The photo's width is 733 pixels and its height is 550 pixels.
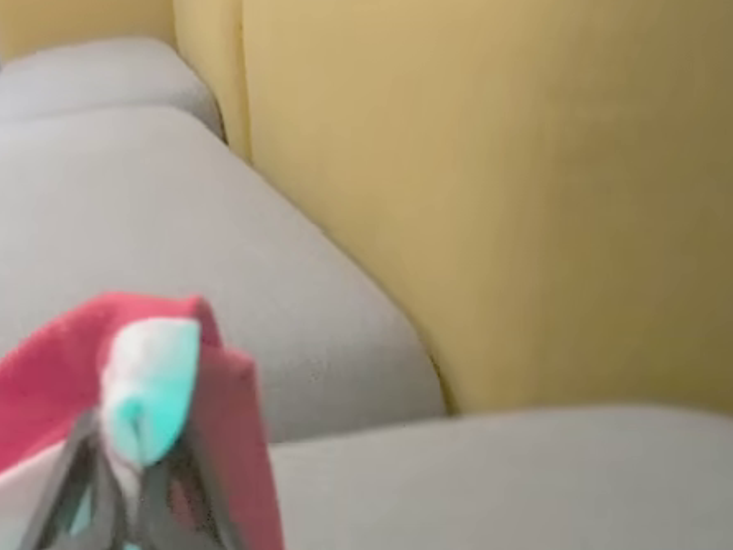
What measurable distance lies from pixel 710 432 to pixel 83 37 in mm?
2546

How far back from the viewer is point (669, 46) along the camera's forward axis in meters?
0.546

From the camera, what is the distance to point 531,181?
1.932 feet

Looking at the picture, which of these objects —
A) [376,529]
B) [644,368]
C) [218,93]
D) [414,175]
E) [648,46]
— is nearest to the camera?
[376,529]

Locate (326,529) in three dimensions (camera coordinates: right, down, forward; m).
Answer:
(-0.017, 0.119, 0.382)

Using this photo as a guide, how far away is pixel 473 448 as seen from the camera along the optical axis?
0.453 m

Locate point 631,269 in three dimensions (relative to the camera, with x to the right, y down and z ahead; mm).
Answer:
(164, -1, 596)

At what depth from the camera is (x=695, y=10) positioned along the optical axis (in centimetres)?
54.2

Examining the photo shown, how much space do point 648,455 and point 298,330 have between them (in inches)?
11.06

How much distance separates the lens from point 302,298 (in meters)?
0.702

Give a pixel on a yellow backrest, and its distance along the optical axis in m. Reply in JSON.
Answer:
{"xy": [600, 83], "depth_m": 0.552}

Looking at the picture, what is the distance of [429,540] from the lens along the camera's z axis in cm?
37.7

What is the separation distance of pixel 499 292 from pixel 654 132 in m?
0.141

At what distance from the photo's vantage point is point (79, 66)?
6.916 ft

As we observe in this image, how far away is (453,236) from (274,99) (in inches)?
27.76

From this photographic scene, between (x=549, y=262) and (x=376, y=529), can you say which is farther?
(x=549, y=262)

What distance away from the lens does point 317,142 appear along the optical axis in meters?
1.065

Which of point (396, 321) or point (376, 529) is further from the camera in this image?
point (396, 321)
